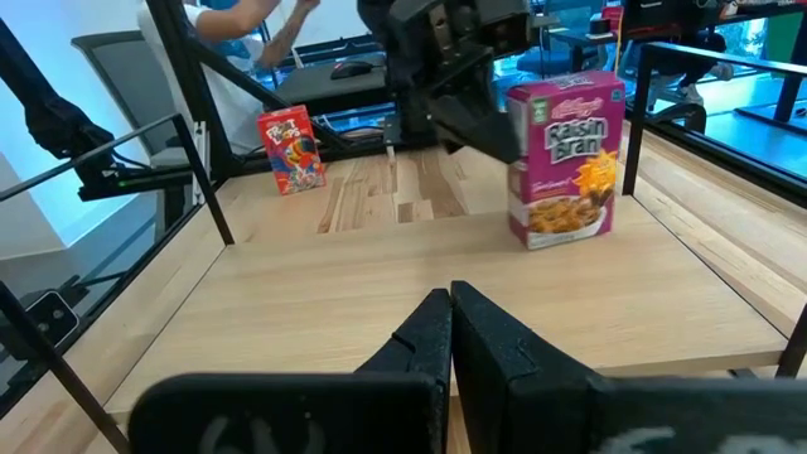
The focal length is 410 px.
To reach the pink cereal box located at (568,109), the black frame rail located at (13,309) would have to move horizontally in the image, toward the right.
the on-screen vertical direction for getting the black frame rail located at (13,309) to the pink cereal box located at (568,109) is up
